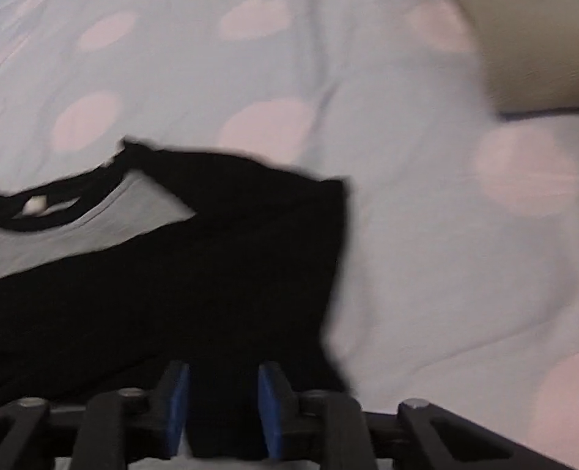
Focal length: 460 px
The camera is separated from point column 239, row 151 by 31.1 cm.
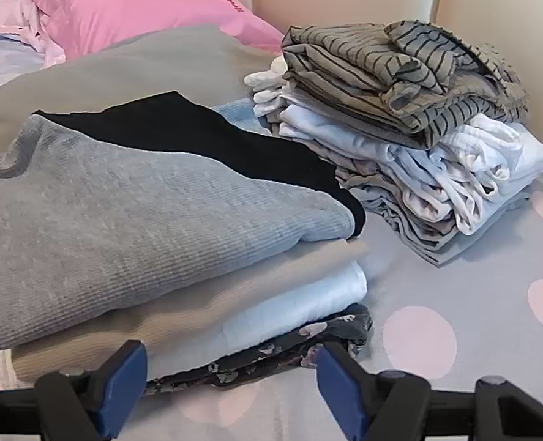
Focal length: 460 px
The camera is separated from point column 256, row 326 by 28.2 cm.
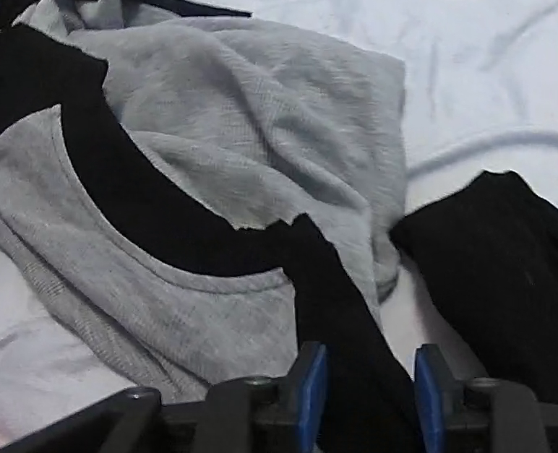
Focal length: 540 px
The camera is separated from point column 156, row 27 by 30.3 cm.
